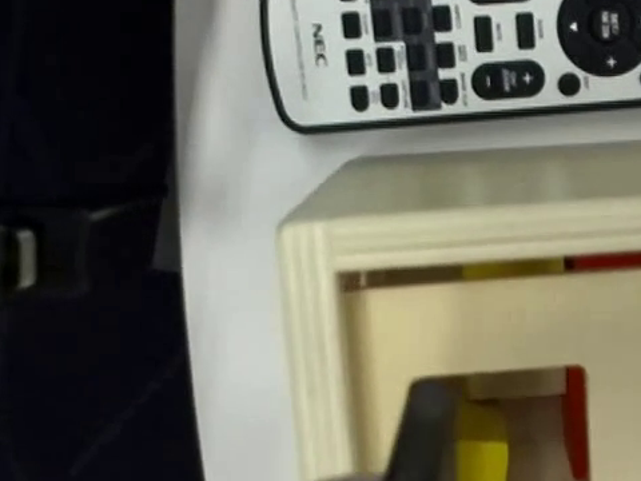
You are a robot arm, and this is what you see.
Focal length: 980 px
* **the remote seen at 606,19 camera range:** 27.6 centimetres
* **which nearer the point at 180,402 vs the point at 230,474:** the point at 230,474
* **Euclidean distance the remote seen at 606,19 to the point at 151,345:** 83.8 centimetres
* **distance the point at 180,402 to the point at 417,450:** 95.9 centimetres
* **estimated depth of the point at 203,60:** 31.0 centimetres
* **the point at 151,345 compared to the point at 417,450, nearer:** the point at 417,450
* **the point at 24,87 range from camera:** 103.1 centimetres
